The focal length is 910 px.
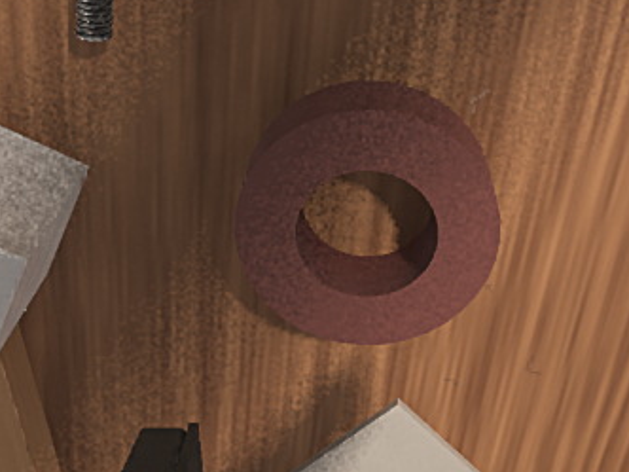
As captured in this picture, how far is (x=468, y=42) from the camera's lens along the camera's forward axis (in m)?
0.20

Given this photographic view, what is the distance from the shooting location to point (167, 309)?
0.782ft

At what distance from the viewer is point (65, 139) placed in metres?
0.22

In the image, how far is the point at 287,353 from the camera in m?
0.24

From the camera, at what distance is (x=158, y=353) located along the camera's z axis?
0.805 feet

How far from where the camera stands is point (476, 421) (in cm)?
25.0
